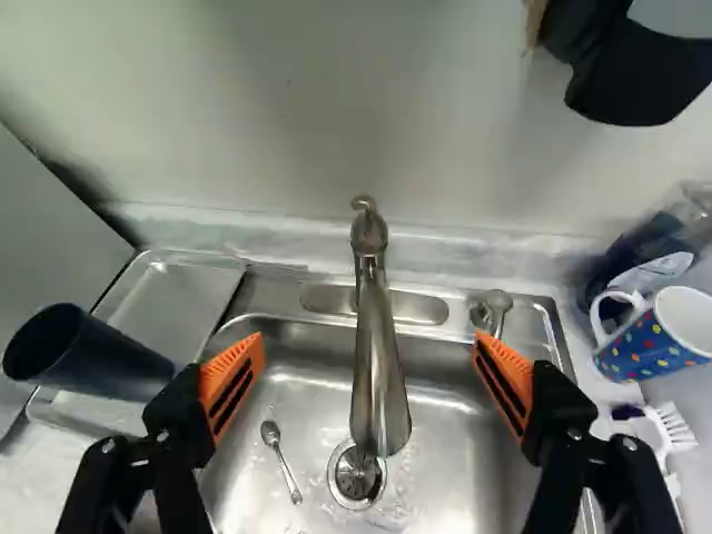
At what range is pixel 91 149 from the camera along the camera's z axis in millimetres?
417

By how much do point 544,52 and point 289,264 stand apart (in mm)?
469

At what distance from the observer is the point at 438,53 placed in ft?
0.854

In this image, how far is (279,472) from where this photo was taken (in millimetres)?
515

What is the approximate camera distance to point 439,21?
24.0 centimetres

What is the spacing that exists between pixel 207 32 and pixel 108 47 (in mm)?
134

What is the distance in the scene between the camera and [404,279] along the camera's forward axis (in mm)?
505

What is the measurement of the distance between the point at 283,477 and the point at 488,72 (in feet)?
2.306

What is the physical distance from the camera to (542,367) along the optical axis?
12.6 cm

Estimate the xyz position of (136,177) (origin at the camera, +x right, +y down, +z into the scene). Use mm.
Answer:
(-399, -174, 455)

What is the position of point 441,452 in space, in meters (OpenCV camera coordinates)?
(0.146, 0.340, 0.517)

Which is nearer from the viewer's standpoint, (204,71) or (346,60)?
(346,60)

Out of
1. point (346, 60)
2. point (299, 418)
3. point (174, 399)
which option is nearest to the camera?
point (174, 399)

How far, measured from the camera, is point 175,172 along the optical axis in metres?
0.435

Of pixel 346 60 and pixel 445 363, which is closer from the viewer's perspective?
pixel 346 60

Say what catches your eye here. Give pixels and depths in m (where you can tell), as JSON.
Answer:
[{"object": "polka-dot mug", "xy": [652, 339], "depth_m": 0.296}, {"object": "dark tumbler", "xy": [85, 350], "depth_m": 0.280}, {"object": "metal tray", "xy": [178, 300], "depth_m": 0.496}, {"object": "drain", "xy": [356, 474], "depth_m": 0.509}, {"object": "white-bristled brush", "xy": [673, 426]}, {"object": "small spoon", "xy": [282, 460], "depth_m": 0.524}]

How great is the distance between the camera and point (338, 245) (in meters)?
0.482
